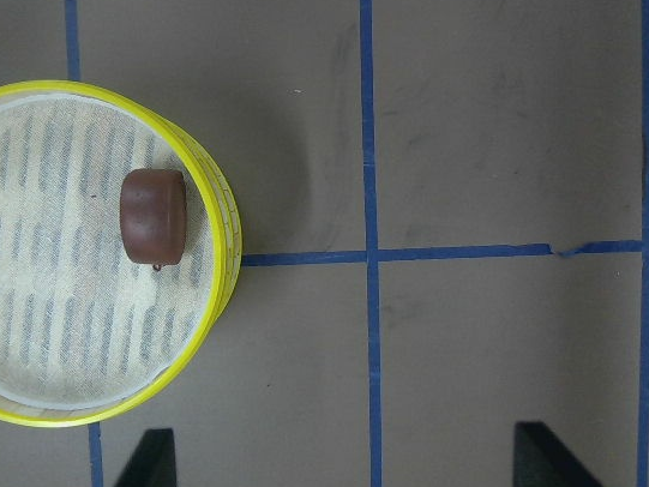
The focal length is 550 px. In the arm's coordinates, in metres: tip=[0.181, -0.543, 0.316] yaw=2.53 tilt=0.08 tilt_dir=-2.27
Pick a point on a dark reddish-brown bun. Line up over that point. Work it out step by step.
Dark reddish-brown bun: pixel (155, 215)
Going straight down, the gripper lands at: (312, 293)
Error right in the picture ≈ -0.100 m
Error up in the picture ≈ 0.066 m
Picture right, in the arm's axes = (cos(yaw), sin(yaw)) = (cos(2.53), sin(2.53)) = (-0.819, 0.574)
Picture up, in the arm's axes = (-sin(yaw), cos(yaw)) = (-0.574, -0.819)
Move = error right × picture right + error up × picture up = -0.100 × (-0.819, 0.574) + 0.066 × (-0.574, -0.819) = (0.044, -0.111) m
Target = tip + move = (0.181, -0.543) + (0.044, -0.111) = (0.225, -0.654) m
Length of the move = √(0.044² + (-0.111)²) = 0.119 m
Lined up before the move (within 0.02 m)? 0.119 ≥ 0.02, so no
